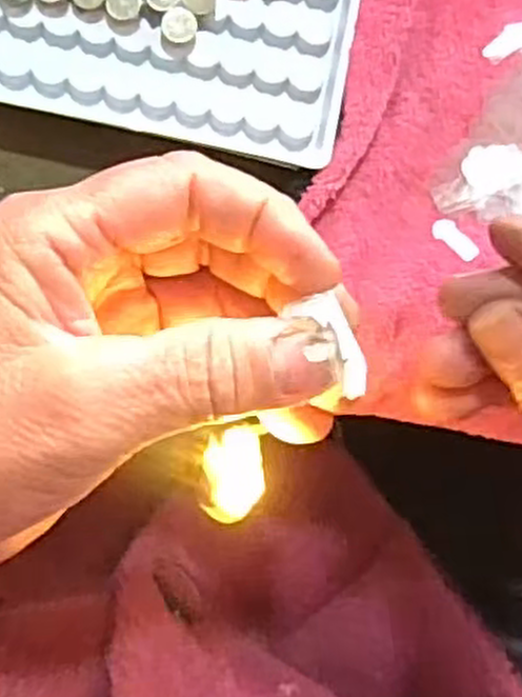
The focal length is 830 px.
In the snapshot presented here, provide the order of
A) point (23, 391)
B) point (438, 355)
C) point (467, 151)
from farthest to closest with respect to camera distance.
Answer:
point (467, 151)
point (438, 355)
point (23, 391)

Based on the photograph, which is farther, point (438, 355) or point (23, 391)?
point (438, 355)

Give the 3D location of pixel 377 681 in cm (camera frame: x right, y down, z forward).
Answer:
(4.9, 13.7, 38.2)

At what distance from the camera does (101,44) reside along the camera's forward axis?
0.832 feet

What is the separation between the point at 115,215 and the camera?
202mm

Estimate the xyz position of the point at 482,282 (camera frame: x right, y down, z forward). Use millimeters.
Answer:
(62, -20, 233)

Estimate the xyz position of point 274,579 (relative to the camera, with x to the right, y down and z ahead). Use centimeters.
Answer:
(0.5, 9.6, 37.8)

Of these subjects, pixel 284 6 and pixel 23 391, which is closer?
pixel 23 391

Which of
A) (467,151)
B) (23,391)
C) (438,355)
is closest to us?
(23,391)

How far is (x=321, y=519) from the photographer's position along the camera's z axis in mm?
389

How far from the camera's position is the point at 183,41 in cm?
25.1

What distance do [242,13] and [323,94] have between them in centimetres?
3.8

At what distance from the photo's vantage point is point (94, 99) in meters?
0.256

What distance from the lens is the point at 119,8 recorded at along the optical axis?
24.8 cm

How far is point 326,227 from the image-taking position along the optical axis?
0.887 feet

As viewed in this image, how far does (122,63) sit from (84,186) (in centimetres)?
7.4

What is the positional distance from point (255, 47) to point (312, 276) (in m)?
0.097

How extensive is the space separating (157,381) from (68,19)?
131mm

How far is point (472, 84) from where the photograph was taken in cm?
28.0

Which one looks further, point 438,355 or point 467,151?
point 467,151

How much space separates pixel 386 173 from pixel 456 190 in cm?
2.7

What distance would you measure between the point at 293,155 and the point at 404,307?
2.46 inches

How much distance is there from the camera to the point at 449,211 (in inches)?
11.11
